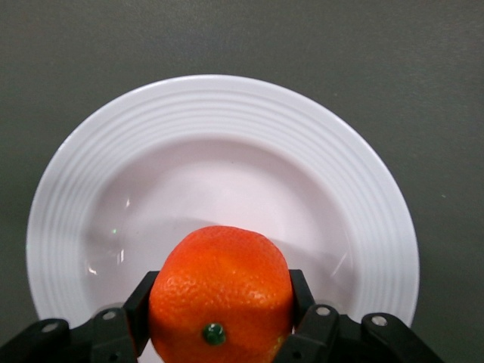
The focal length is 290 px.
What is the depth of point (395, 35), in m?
0.165
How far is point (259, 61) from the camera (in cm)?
17.4
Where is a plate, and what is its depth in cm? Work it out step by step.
Position in the image: (363, 189)
Edge pixels: (32, 201), (403, 199)
Size in the image = sqrt((403 - 32)**2 + (201 - 199)**2) = 371 px
Physical size ~ 20.2 cm
Depth = focal length * physical size / size in the image = 290 * 20.2 / 371 = 15.8 cm
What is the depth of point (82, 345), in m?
0.102
